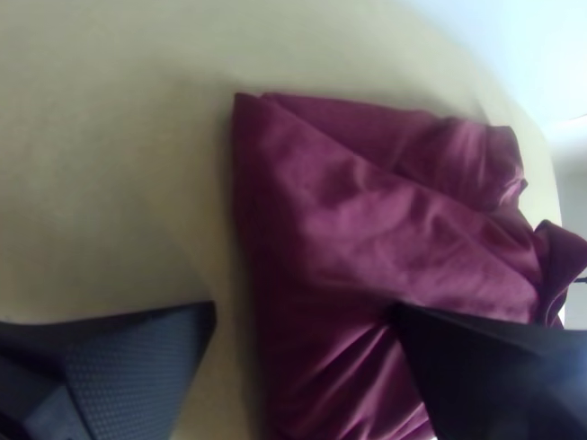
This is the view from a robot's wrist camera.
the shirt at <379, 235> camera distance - 12.3 cm
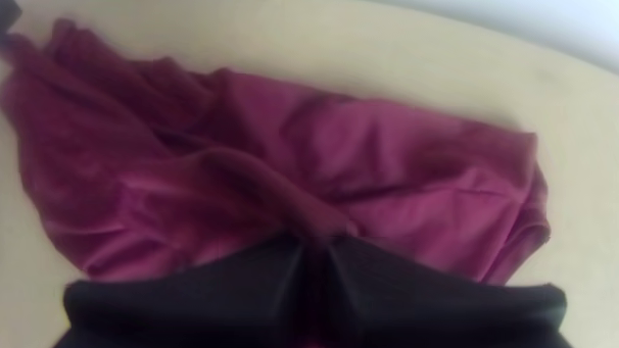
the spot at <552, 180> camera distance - 20.9 cm
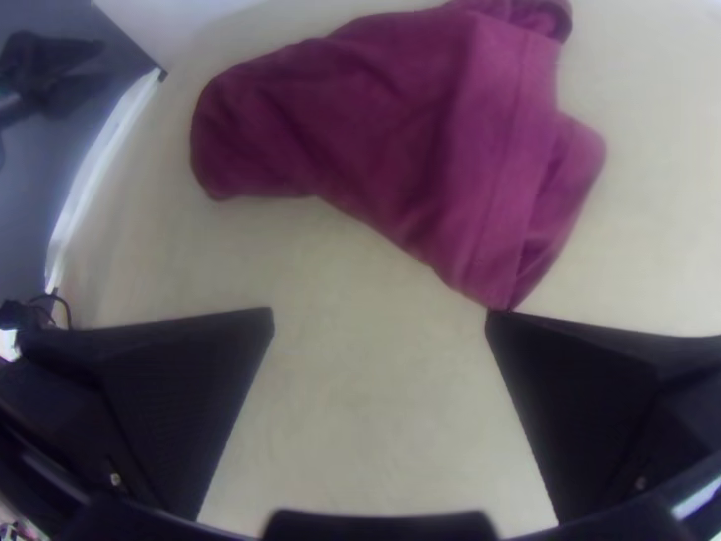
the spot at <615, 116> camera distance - 16.6 cm
